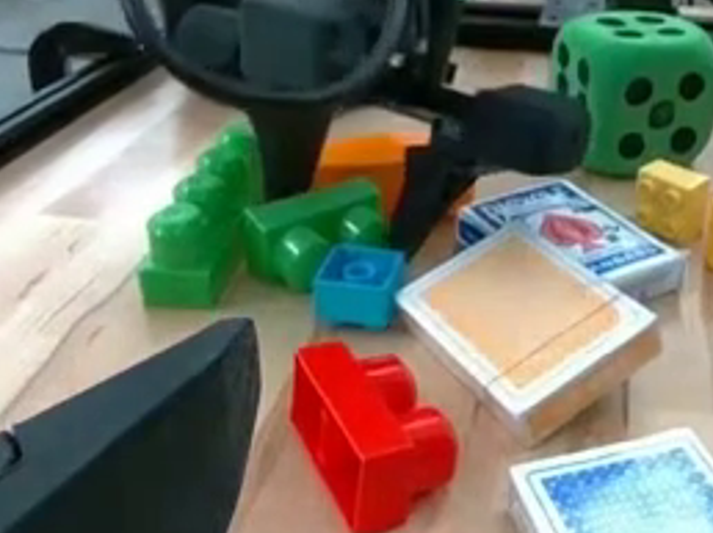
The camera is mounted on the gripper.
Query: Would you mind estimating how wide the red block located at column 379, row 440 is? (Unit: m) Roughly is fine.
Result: 0.04 meters
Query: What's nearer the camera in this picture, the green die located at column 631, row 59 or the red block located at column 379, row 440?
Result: the red block
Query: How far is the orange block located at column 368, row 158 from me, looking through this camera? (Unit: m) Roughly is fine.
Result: 0.48 meters
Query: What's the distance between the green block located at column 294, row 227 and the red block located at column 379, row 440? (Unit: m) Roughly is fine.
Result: 0.15 meters
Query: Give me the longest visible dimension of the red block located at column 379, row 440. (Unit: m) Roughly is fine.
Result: 0.07 meters
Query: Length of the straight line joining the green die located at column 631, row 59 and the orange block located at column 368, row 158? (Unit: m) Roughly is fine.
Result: 0.15 meters
